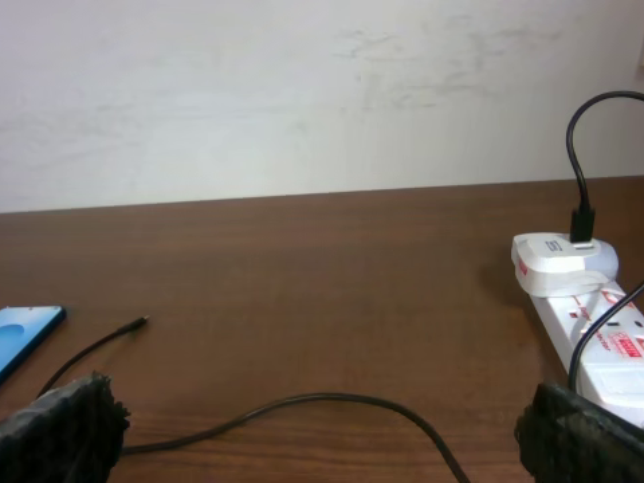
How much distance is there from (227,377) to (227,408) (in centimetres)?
3.0

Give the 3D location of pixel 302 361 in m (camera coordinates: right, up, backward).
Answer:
(-0.015, -0.095, -0.345)

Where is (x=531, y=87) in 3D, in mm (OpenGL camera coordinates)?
(265, 194, -544)

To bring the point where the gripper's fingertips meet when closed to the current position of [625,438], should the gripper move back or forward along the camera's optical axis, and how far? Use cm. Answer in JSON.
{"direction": "back", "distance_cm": 2.7}

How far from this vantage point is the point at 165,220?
612 mm

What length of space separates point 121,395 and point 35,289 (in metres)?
0.24

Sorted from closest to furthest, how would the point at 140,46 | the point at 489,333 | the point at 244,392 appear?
the point at 244,392 → the point at 489,333 → the point at 140,46

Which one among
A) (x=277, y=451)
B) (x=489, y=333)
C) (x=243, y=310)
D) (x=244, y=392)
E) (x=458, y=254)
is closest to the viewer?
(x=277, y=451)

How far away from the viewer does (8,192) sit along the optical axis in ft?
2.23

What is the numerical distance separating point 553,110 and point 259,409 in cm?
51.2

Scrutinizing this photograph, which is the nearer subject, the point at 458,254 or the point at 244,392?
the point at 244,392

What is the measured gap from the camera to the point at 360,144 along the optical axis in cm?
59.8

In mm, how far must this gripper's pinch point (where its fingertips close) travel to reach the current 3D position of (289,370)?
252

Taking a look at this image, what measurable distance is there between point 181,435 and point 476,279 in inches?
11.30

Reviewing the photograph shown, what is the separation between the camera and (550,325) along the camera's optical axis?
1.092 ft

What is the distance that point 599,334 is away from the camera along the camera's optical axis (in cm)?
30.0

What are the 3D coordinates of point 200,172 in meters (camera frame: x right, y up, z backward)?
(-0.177, 0.101, -0.637)

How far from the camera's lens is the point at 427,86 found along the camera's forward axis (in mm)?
554

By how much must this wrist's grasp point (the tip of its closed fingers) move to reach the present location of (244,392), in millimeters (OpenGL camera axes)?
(-58, -78, -229)

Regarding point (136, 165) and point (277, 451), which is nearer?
point (277, 451)

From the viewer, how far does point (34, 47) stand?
1.871 feet

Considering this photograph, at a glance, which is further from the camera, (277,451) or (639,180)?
(639,180)

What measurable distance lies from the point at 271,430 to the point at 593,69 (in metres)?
0.55

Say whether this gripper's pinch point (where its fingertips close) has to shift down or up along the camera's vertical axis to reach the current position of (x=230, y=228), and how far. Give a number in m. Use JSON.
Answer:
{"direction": "up", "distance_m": 0.051}

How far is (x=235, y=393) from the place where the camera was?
32.3cm

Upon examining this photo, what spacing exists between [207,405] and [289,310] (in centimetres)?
11.6

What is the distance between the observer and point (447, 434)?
0.901 feet
